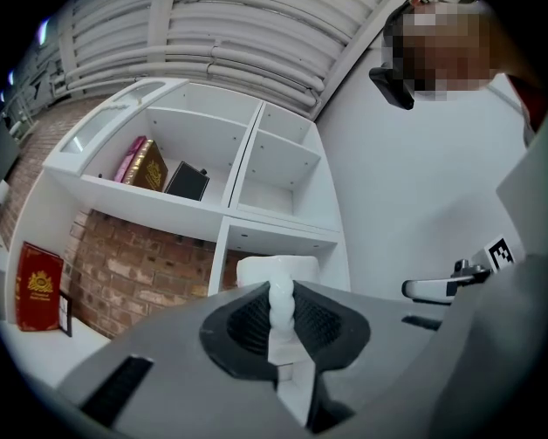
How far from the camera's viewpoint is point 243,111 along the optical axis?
1.818ft

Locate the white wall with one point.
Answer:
[416, 196]

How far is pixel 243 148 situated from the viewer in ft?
1.075

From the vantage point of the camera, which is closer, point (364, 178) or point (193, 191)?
point (193, 191)

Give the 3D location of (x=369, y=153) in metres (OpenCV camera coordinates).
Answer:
(0.555, -0.387, 0.616)

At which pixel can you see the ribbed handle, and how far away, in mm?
(280, 305), 103 mm

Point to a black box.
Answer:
(187, 181)

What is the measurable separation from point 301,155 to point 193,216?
42.3 centimetres

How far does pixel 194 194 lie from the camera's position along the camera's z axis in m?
0.294

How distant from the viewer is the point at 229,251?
19.78 inches

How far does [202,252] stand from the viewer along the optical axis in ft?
1.518

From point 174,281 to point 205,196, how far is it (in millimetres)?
336

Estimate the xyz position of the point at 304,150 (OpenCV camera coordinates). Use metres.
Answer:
(0.115, -0.257, 0.449)

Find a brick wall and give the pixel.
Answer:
(144,265)

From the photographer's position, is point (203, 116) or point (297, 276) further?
point (203, 116)

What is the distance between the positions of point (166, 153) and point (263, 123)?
50.3cm

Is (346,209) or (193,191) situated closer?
(193,191)

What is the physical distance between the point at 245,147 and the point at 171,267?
481 millimetres

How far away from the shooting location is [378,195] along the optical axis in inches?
21.57

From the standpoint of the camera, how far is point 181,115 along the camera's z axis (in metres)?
0.318

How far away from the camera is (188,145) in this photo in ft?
1.393

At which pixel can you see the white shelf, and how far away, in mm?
(226, 221), 238 mm
